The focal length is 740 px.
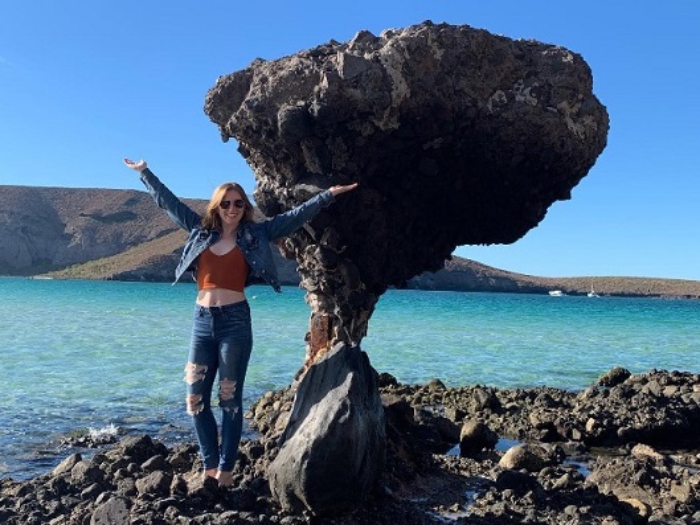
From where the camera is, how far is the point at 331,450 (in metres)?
7.41

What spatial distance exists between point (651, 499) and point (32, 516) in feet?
25.8

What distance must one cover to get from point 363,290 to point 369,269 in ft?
1.15

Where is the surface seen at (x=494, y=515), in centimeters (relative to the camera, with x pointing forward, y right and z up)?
(831, 161, -282)

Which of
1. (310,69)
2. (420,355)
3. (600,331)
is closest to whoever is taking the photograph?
(310,69)

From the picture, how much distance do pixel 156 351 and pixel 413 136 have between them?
2178cm

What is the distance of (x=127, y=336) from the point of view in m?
35.6

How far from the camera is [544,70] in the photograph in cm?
1069

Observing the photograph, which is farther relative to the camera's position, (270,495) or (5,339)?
(5,339)

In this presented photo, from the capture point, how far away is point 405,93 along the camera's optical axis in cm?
985

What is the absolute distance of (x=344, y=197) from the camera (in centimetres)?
1043

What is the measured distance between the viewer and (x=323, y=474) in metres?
7.32

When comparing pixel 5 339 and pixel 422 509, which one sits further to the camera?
pixel 5 339

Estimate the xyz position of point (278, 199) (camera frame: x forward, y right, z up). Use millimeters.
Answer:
(10973, -1060, 942)

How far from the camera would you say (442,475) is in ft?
32.7

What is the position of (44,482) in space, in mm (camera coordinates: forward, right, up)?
(9181, -3817, -2743)

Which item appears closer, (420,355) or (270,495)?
(270,495)

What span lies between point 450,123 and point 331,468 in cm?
518

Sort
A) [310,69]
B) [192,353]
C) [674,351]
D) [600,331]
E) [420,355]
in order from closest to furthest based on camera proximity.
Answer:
[192,353] < [310,69] < [420,355] < [674,351] < [600,331]

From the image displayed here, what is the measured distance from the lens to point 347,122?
32.7 feet

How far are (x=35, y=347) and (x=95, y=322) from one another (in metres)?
15.7

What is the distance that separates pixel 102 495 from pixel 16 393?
12707mm

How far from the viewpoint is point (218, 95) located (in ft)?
34.6
